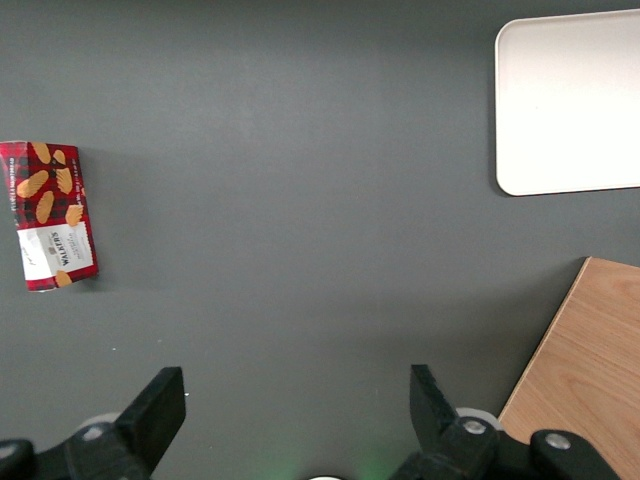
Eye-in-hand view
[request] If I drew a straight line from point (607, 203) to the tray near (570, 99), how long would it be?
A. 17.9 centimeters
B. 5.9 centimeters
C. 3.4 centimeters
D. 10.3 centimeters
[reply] A
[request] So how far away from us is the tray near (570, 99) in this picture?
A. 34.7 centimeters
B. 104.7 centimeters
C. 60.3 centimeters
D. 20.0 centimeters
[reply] C
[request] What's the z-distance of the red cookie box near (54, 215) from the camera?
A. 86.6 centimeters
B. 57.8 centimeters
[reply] B
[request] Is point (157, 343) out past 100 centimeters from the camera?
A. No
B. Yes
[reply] A
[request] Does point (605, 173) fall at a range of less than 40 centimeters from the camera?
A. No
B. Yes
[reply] A
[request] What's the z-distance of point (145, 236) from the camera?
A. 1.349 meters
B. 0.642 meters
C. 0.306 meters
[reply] B
